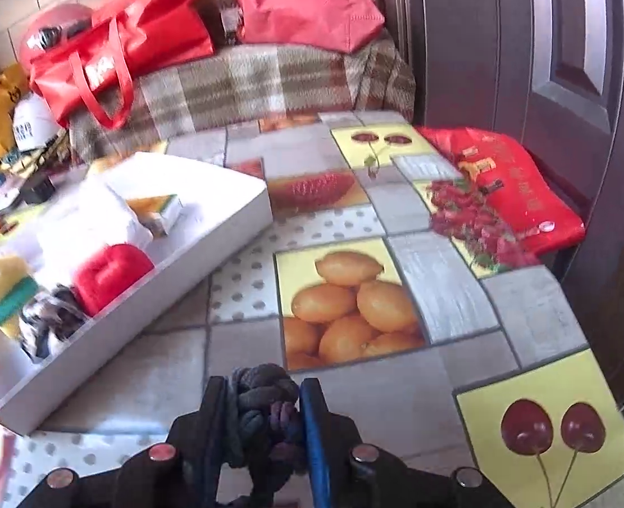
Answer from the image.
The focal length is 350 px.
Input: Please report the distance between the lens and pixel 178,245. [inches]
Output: approx. 12.1 in
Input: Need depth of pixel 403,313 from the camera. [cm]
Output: approx. 23.5 cm
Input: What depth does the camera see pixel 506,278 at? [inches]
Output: approx. 9.7 in
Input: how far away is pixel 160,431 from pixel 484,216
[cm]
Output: approx. 32.9 cm
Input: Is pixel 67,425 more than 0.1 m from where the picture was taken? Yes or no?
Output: yes
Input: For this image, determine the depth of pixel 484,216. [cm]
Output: approx. 31.1 cm
